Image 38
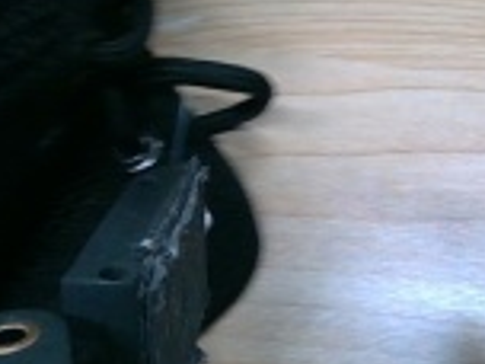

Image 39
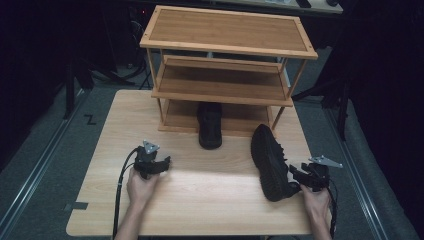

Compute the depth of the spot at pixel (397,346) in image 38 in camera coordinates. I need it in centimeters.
From where the picture was taken, the spot at pixel (397,346) in image 38 is about 12.2 centimetres away.
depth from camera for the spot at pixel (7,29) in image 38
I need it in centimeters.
The camera is separated from the spot at pixel (7,29) in image 38 by 10.4 centimetres.
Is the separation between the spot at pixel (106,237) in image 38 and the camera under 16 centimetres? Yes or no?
yes
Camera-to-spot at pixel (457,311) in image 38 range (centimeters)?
The camera's distance to the spot at pixel (457,311) in image 38 comes out to 12.4 centimetres.
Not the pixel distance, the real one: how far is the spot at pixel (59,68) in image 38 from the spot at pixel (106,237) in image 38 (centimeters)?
Taking depth into account, the spot at pixel (59,68) in image 38 and the spot at pixel (106,237) in image 38 are 4.0 centimetres apart.
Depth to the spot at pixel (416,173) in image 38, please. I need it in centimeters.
The z-distance from the camera to the spot at pixel (416,173) in image 38 is 13.8 centimetres.
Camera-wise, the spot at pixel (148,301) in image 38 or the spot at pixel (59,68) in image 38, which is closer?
Of the spot at pixel (148,301) in image 38 and the spot at pixel (59,68) in image 38, the camera is closer to the spot at pixel (148,301) in image 38.
